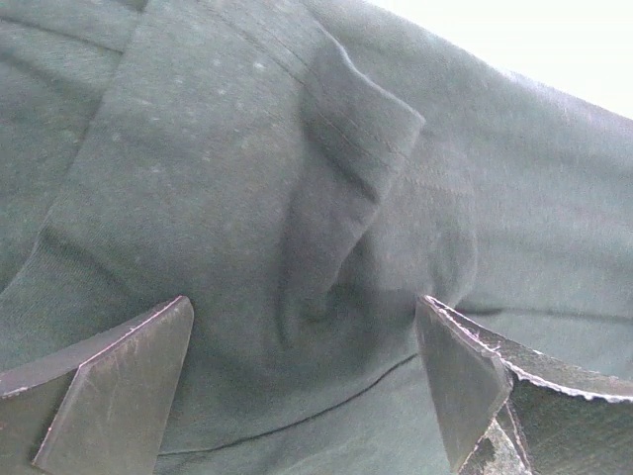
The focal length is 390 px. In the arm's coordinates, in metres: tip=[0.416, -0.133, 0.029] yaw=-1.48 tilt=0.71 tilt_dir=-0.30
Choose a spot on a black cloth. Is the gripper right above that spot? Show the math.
Black cloth: at (300, 167)
Going straight down, the gripper lands at: (296, 298)
Gap right in the image ≈ 0.003 m
Gap up in the image ≈ 0.052 m
Image right, in the arm's axes = (cos(yaw), sin(yaw)) = (cos(-1.48), sin(-1.48)) = (0.091, -0.996)
Image up, in the arm's axes = (-sin(yaw), cos(yaw)) = (0.996, 0.091)
Move = gap right × image right + gap up × image up = 0.003 × (0.091, -0.996) + 0.052 × (0.996, 0.091) = (0.052, 0.002) m
Goal = tip + move = (0.416, -0.133) + (0.052, 0.002) = (0.468, -0.131) m
Distance to move = √(0.052² + 0.002²) = 0.052 m
Lined up (within 0.02 m)? 0.052 ≥ 0.02, so no
